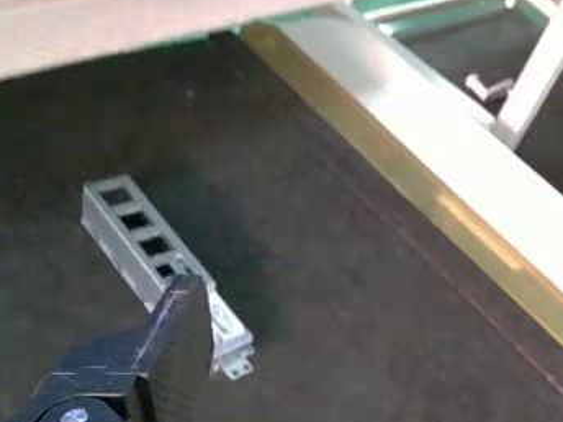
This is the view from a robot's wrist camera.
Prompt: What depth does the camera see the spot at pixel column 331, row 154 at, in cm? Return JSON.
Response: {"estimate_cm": 51.0}

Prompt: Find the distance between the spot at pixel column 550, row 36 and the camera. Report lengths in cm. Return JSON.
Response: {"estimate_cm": 69.2}

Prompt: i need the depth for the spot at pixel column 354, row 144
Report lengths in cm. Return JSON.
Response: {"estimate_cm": 52.3}

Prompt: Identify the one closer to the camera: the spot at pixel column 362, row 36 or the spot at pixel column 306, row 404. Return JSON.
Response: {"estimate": "spot at pixel column 306, row 404"}

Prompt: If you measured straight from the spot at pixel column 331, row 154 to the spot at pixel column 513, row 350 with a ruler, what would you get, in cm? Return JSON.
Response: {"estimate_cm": 18.6}

